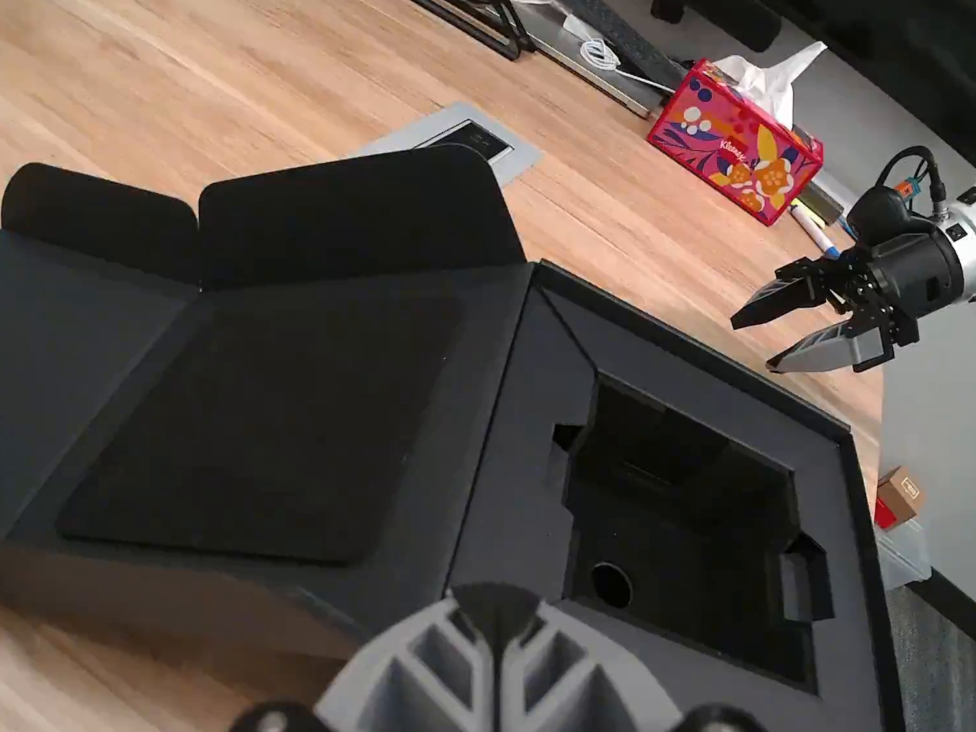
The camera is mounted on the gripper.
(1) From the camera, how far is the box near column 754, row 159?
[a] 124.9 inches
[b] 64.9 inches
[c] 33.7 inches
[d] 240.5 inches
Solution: [c]
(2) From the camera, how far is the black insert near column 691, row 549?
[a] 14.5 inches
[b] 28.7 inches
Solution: [a]
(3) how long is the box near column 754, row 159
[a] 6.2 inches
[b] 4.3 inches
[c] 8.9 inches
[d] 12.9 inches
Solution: [c]
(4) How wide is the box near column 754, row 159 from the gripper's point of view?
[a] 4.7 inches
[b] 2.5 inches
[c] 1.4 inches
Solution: [a]
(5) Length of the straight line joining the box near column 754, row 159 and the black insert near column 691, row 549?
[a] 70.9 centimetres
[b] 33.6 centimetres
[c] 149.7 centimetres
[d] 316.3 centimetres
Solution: [a]
